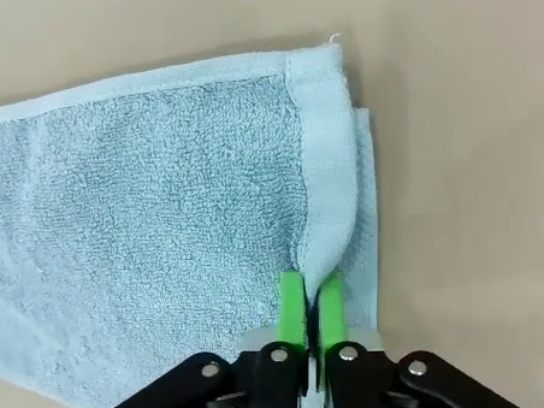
Q: Estimate the camera's range to pixel 31,213.
A: 178 millimeters
Q: Can you tell how much farther the camera is from pixel 19,305 than from pixel 275,268?
A: 50 millimeters
Q: From the camera, how far is pixel 524,1?
A: 109 millimeters
Q: distance from camera to pixel 250,252?
A: 154 millimeters
Q: Measure pixel 250,252 to pixel 401,218, straight line.
A: 54 millimeters
Q: distance camera pixel 438,258
A: 144 millimeters
Q: Is pixel 401,218 less than 400 millimeters out from the lens?
A: Yes
